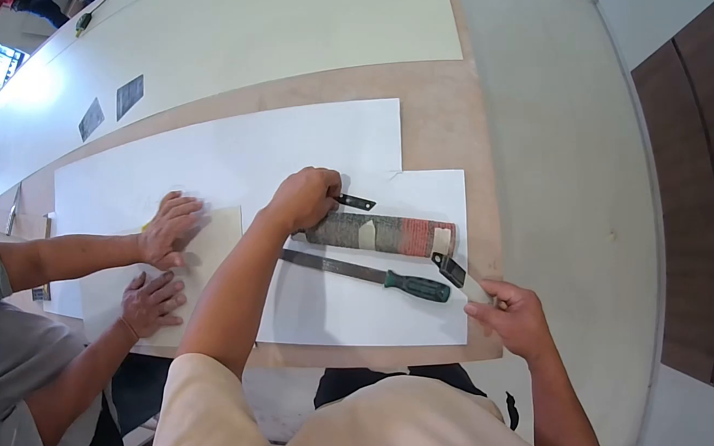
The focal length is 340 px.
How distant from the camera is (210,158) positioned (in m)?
0.583

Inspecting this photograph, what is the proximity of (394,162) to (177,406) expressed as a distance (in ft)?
1.515

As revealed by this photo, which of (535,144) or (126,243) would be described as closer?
(126,243)

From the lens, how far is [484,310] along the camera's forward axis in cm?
39.5

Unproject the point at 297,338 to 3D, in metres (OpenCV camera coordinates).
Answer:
(-0.103, 0.194, 0.538)

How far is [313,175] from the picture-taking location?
469 mm

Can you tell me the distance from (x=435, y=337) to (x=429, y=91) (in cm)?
41.7

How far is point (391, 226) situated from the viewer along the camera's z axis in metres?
0.491

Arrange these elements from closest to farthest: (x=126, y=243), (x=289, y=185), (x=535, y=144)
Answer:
1. (x=289, y=185)
2. (x=126, y=243)
3. (x=535, y=144)

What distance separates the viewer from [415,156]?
54.0cm

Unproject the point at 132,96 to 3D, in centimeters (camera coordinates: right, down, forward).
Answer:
(-55.3, -32.6, 64.4)

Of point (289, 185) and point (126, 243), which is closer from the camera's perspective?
point (289, 185)

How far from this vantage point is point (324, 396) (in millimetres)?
719

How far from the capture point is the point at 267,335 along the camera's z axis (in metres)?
0.548

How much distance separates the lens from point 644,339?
1.119 meters

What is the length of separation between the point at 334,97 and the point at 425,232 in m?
0.290

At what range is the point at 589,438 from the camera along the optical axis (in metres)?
0.284

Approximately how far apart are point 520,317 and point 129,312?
0.698 meters

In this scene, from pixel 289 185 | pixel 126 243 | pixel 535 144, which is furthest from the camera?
pixel 535 144

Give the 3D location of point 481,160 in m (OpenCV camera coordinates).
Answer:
(0.203, -0.106, 0.520)

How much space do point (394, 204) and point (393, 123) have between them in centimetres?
13.6

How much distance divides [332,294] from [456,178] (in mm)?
276

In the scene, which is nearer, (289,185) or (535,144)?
(289,185)
